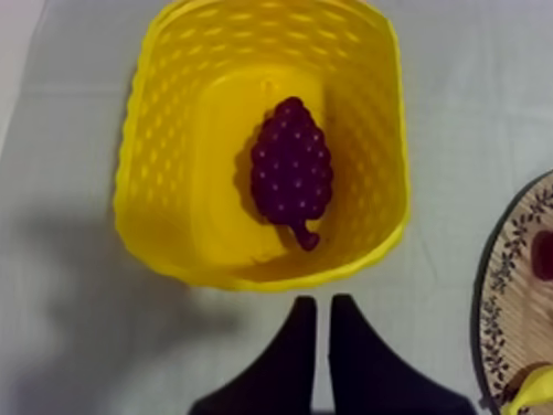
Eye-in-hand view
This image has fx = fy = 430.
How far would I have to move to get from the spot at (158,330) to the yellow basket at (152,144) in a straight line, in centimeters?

16.2

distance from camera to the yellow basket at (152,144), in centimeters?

32.3

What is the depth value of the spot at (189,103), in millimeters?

385

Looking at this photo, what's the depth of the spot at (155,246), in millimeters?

284

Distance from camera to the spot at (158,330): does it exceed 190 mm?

Yes.

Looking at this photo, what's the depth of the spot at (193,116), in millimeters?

391

